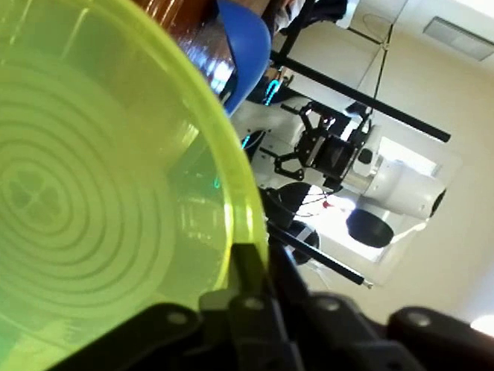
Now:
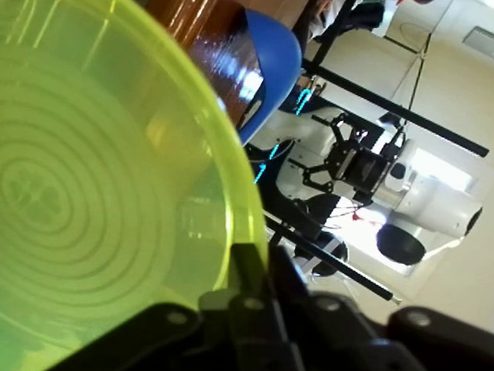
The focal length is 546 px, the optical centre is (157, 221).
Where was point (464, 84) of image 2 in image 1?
[426, 74]
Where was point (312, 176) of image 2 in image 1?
[283, 164]
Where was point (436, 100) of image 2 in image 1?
[399, 88]
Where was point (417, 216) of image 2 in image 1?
[385, 200]
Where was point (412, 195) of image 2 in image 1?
[379, 179]
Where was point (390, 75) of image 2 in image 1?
[355, 66]
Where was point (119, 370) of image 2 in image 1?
on the gripper
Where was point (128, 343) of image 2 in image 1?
on the gripper
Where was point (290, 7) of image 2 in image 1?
out of view
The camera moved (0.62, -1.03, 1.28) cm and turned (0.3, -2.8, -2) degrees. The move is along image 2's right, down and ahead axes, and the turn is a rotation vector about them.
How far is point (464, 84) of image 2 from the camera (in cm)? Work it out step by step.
Match in image 1: (426, 74)
Lens distortion: small
Corrected for the turn = (426, 74) rotated by (-0.3, 2.8, 2) degrees = (465, 83)
Parallax in x = 465 − 464 = 1 px, too small to triangulate
Estimated depth ≈ 373.7 cm
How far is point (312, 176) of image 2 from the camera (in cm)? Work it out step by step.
Match in image 1: (283, 164)
Lens distortion: small
Corrected for the turn = (283, 164) rotated by (-0.3, 2.8, 2) degrees = (313, 171)
Parallax in y = 171 − 176 = -5 px, too small to triangulate
Estimated depth ≈ 111.5 cm
